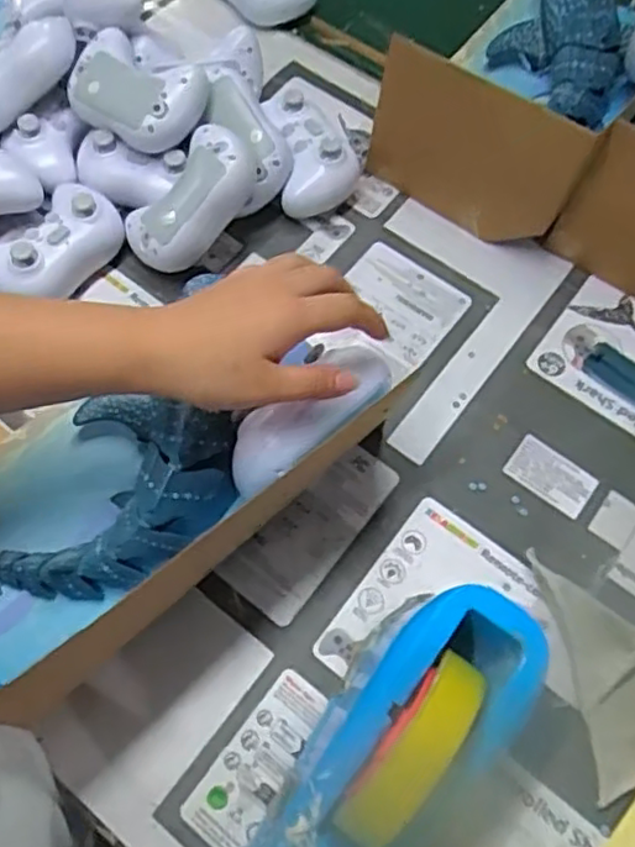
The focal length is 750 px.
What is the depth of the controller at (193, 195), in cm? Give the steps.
Opposite edges: (242, 141), (144, 263)
Real size: about 11.8 cm
Size in the image = sqrt((242 - 144)^2 + (263 - 141)^2) = 156 px
Distance = focal length * real size / size in the image = 750 * 11.8 / 156 = 56.7 cm
